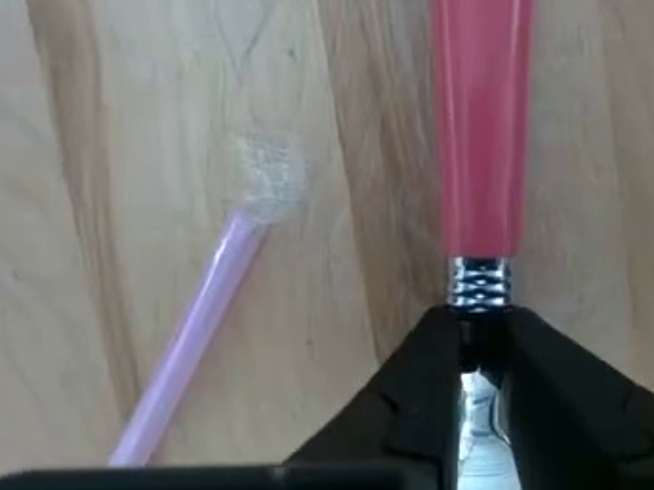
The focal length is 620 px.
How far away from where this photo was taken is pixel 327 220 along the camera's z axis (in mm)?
80

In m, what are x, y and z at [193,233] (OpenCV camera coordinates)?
(-0.017, -0.002, 0.082)

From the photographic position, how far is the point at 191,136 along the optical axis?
0.260 feet

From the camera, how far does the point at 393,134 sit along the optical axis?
2.99 inches

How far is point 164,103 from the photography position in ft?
0.26

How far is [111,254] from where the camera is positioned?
0.287 ft

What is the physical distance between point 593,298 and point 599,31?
0.03 m

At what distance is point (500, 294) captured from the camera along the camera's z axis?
7.8 cm

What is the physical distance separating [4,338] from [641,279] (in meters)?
0.09

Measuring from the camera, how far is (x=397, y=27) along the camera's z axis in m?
0.07

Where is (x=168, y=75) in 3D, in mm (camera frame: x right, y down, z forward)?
(-19, -21, 78)

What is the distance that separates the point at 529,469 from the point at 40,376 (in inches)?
2.77

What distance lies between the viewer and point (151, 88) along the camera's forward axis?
3.12 inches

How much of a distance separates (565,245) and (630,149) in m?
0.01

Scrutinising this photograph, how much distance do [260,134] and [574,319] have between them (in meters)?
0.05

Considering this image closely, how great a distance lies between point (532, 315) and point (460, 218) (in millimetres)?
18

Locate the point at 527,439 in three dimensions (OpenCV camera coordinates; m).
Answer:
(0.028, 0.027, 0.084)

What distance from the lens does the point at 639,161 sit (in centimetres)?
7.3
